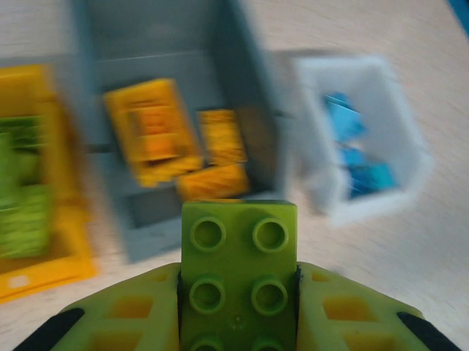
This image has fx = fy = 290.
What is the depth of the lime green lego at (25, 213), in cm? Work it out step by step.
Physical size ≈ 6.1 cm
Endpoints: (25, 186), (25, 257)
Apparent size = 257 - 186 = 71 px
Depth = focal length * physical size / apparent size = 290 * 6.1 / 71 = 24.9 cm
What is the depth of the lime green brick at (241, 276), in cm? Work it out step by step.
Physical size ≈ 3.0 cm
Endpoints: (182, 276), (294, 276)
Apparent size = 294 - 182 = 112 px
Depth = focal length * physical size / apparent size = 290 * 3.0 / 112 = 7.8 cm
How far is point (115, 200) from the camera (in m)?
0.20
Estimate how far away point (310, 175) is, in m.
0.32
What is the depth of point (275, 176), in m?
0.26
